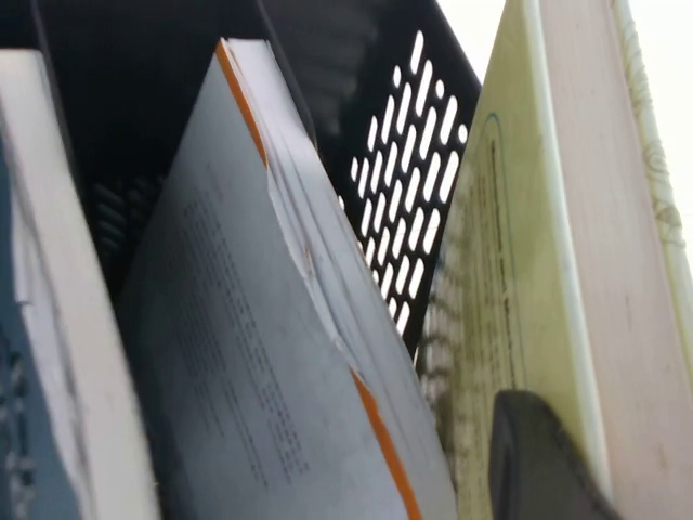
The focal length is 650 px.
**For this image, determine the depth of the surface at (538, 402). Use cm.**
10.3 cm

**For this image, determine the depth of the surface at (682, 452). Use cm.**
9.1 cm

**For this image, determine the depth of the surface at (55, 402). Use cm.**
15.8 cm

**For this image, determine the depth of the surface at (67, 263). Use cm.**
17.5 cm

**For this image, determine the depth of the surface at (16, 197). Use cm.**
18.1 cm

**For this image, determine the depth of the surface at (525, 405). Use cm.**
10.1 cm

